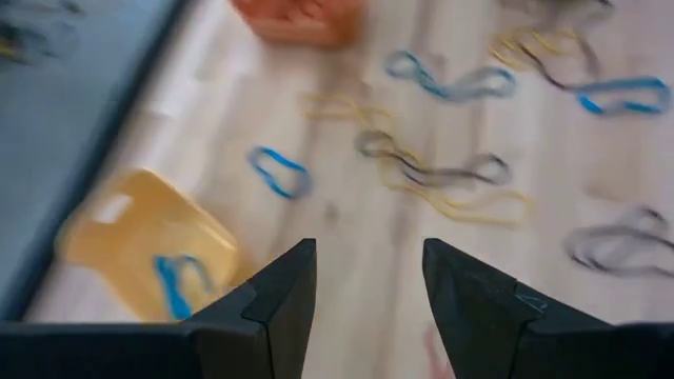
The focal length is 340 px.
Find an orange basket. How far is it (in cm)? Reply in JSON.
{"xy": [326, 32], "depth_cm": 37.6}
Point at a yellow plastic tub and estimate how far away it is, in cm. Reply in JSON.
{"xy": [139, 224], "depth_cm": 34.7}
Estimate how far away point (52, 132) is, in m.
1.66
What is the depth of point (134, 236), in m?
0.34
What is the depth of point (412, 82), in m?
0.37
